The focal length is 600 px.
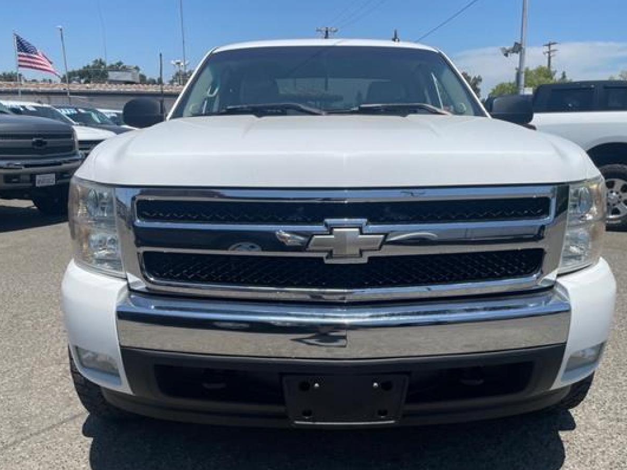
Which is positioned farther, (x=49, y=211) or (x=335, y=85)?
(x=49, y=211)

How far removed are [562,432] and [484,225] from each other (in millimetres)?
1272

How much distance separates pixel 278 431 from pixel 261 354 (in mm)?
922

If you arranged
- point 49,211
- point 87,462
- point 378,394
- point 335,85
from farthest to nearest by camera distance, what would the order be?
point 49,211, point 335,85, point 87,462, point 378,394

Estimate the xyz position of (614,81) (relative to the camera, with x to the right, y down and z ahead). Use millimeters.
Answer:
(4135, -2112, 8224)

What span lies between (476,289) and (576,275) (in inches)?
16.2

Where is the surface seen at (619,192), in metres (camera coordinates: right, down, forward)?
(3.79, -0.53, 7.37)

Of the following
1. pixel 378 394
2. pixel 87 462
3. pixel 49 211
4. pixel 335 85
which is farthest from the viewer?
pixel 49 211

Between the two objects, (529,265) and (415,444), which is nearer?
(529,265)

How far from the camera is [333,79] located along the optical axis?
3704 mm

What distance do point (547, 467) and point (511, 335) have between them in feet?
2.70

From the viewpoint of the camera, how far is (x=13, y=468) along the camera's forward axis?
2.50 meters

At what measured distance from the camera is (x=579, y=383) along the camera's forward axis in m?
2.41

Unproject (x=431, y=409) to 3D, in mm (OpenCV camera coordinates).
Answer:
(400, 593, 2017)

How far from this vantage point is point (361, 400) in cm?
196

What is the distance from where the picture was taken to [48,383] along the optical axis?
3.28 m

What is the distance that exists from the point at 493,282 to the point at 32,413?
2300 mm

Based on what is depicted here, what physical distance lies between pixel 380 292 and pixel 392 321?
4.2 inches

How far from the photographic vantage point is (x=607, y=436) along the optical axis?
2.60m

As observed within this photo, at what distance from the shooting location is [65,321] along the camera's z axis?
2.21 m

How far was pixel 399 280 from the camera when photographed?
1995 mm

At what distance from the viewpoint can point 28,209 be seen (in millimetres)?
10814
